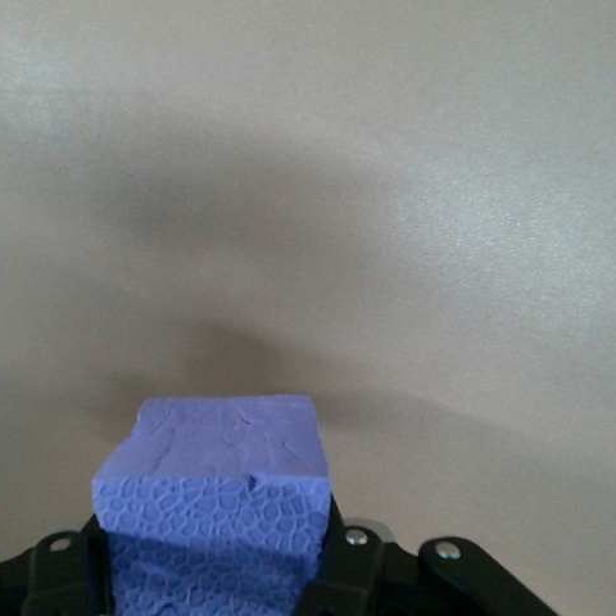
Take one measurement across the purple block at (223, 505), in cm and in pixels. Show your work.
True span ≈ 5.4 cm
Edges: (94, 505), (329, 505)
Span in pixels = 329 - 94 = 235 px
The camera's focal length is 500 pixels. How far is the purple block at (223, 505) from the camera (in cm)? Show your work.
Depth = focal length * true span / span in pixels = 500 * 5.4 / 235 = 11.5 cm
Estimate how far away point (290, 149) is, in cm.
20.1
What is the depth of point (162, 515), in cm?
11.3
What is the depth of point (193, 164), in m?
0.209
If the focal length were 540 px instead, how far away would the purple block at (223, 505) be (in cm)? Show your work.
Depth = focal length * true span / span in pixels = 540 * 5.4 / 235 = 12.4 cm
